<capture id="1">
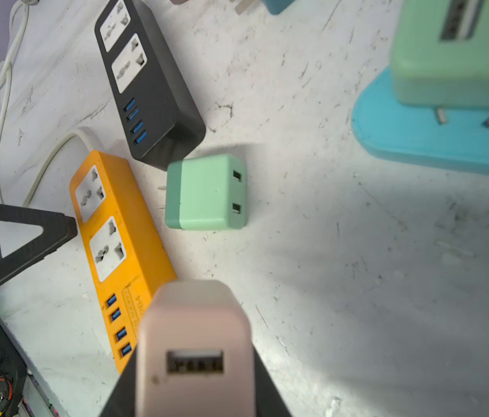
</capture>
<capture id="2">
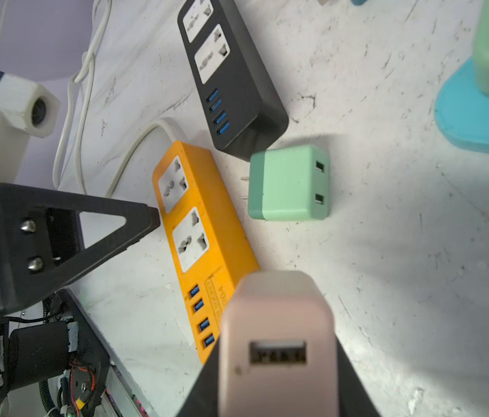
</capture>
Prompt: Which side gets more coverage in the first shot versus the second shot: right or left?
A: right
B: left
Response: A

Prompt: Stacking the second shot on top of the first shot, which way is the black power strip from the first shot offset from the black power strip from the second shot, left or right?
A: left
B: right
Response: A

